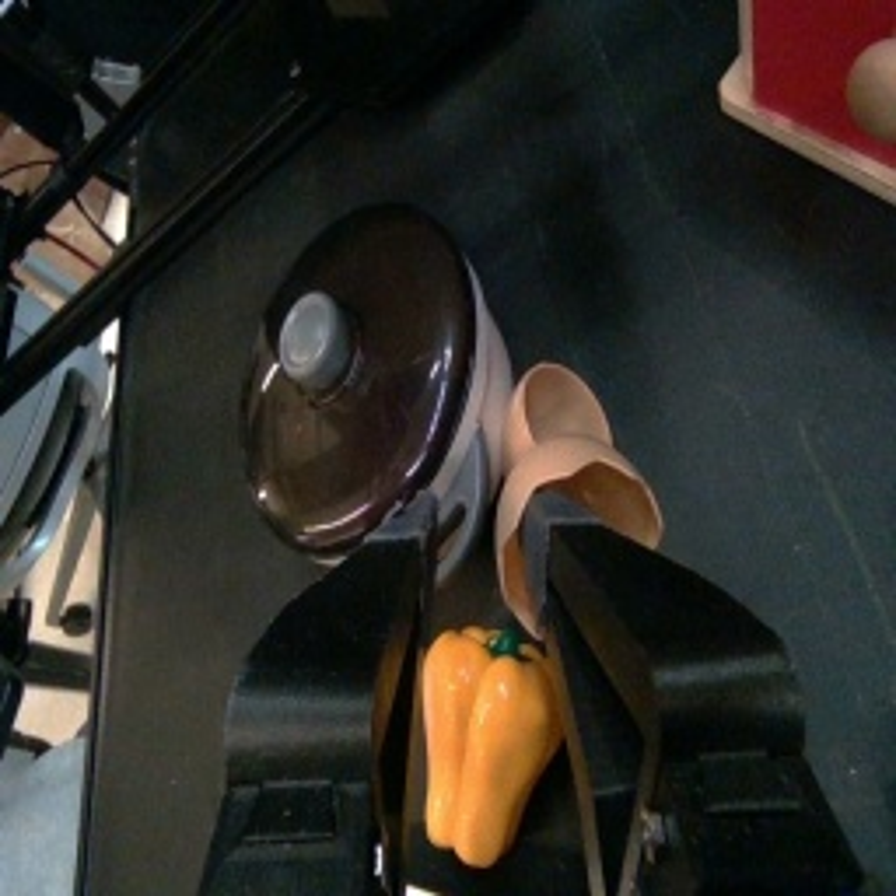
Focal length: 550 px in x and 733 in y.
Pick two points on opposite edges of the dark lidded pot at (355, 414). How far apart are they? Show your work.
Actual size ~ 10.5 cm
Edge pixels: (254, 370), (504, 402)
Apparent size = sqrt((504 - 254)**2 + (402 - 370)**2) = 252 px
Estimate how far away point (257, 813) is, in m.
0.07
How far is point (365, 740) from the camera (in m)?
0.07
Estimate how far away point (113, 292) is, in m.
0.45
